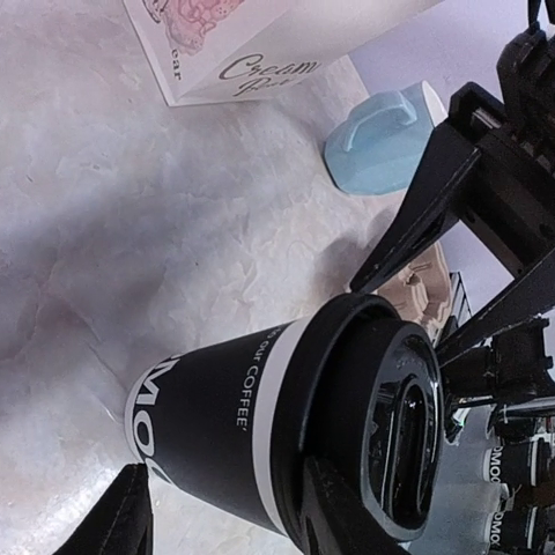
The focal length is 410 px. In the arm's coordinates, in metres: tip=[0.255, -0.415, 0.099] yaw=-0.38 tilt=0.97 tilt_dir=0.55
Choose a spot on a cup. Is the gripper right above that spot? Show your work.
Cup: at (374, 153)
Going straight down, the gripper lands at: (80, 439)
Gap right in the picture: about 0.205 m
Gap up in the picture: about 0.201 m
Picture right, in the arm's axes = (cos(yaw), sin(yaw)) = (cos(-0.38), sin(-0.38)) = (0.929, -0.371)
Picture up, in the arm's axes = (-sin(yaw), cos(yaw)) = (0.371, 0.929)
Move = gap right * picture right + gap up * picture up = 0.205 * (0.929, -0.371) + 0.201 * (0.371, 0.929) = (0.265, 0.111) m
Target = tip + move = (0.255, -0.415) + (0.265, 0.111) = (0.520, -0.304) m
Length of the move = sqrt(0.265^2 + 0.111^2) = 0.287 m
Lined up (within 0.02 m)? 0.287 >= 0.02, so no
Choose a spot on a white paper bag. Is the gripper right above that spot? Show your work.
White paper bag: at (214, 51)
Going straight down, the gripper lands at: (80, 439)
Gap right in the picture: about 0.038 m
Gap up in the picture: about 0.201 m
Picture right, in the arm's axes = (cos(yaw), sin(yaw)) = (cos(-0.38), sin(-0.38)) = (0.929, -0.371)
Picture up, in the arm's axes = (-sin(yaw), cos(yaw)) = (0.371, 0.929)
Move = gap right * picture right + gap up * picture up = 0.038 * (0.929, -0.371) + 0.201 * (0.371, 0.929) = (0.110, 0.173) m
Target = tip + move = (0.255, -0.415) + (0.110, 0.173) = (0.365, -0.242) m
Length of the move = sqrt(0.110^2 + 0.173^2) = 0.205 m
Lined up (within 0.02 m)? 0.205 >= 0.02, so no
